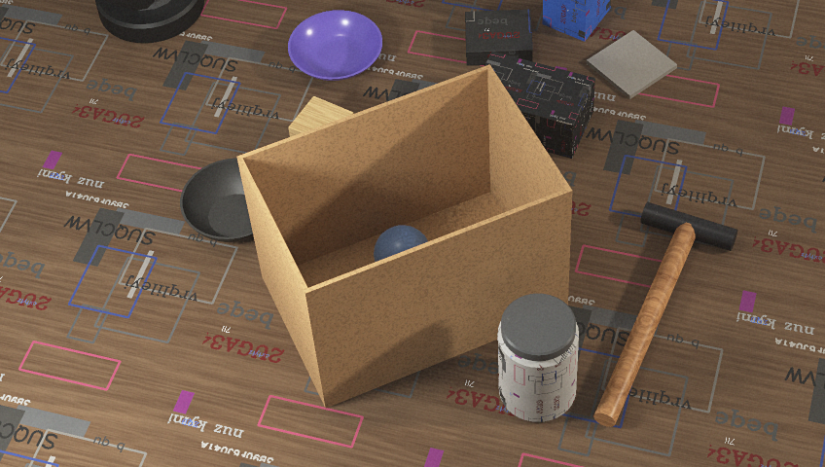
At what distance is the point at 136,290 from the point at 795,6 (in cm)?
93.0

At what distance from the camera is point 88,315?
6.360 ft

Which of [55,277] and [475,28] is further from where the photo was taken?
[475,28]

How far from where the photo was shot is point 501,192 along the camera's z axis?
6.464 feet

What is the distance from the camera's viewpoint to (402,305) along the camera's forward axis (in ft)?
5.77

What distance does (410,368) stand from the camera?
185.7cm

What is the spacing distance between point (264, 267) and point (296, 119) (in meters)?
0.22

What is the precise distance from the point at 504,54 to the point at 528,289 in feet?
1.20

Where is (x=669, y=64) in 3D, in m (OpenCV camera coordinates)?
(0.328, -0.215, 2.122)

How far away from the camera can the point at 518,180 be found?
1888 millimetres

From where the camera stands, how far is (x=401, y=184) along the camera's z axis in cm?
193.2

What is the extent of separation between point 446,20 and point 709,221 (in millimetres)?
477

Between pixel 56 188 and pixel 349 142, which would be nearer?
pixel 349 142

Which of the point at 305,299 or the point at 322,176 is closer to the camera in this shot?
the point at 305,299

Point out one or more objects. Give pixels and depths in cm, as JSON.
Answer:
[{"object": "tile", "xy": [631, 64], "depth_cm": 212.5}, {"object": "jar", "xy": [538, 357], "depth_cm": 171.8}]

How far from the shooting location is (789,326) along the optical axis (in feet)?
6.17

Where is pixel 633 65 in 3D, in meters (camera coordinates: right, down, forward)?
(0.282, -0.214, 2.124)

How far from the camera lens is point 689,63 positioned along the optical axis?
2.13 meters
